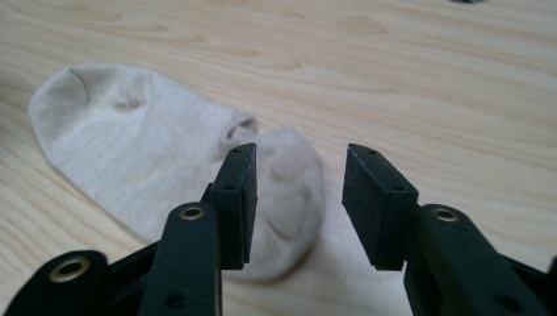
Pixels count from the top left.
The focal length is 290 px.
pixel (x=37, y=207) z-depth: 14.4 centimeters
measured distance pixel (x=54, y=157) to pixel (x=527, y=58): 30.7 centimeters
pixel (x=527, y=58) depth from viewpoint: 19.3 centimeters
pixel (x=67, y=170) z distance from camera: 15.6 centimeters
